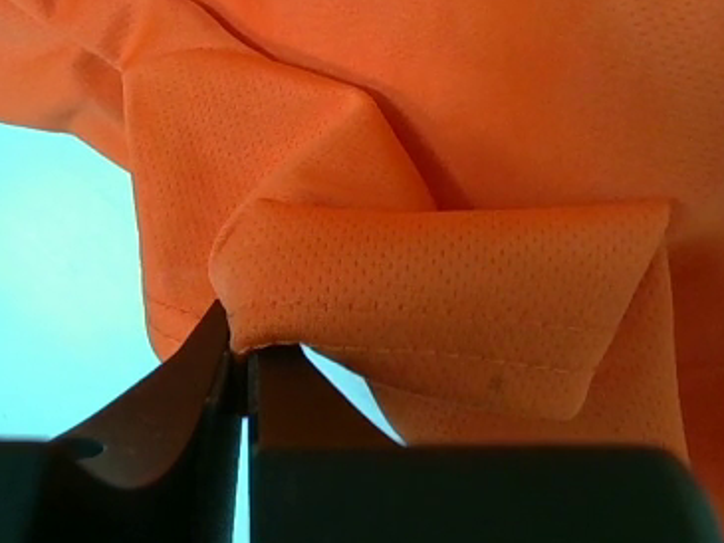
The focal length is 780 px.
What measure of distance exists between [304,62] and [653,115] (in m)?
0.071

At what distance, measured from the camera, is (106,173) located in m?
0.218

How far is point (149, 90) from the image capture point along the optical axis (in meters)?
0.166

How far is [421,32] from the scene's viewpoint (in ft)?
0.488

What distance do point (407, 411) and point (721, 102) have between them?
72mm

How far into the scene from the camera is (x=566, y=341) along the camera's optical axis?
131 mm

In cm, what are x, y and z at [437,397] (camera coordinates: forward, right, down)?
(13.5, 1.2, 2.1)

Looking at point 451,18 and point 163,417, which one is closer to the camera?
point 163,417

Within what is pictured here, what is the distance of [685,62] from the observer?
12.8cm

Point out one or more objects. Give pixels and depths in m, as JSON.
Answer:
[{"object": "orange t-shirt", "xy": [481, 26], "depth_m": 0.143}]

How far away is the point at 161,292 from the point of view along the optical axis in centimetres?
17.8

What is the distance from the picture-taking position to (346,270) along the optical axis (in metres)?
0.127

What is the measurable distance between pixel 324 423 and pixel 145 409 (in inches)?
0.79

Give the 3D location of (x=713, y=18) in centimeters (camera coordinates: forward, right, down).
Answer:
(12.3, 5.4, -3.9)

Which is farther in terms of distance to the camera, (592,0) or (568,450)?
(592,0)

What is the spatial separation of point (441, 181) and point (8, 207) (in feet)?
0.540

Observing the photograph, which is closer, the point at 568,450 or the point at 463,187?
the point at 568,450

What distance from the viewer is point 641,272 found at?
5.16 inches
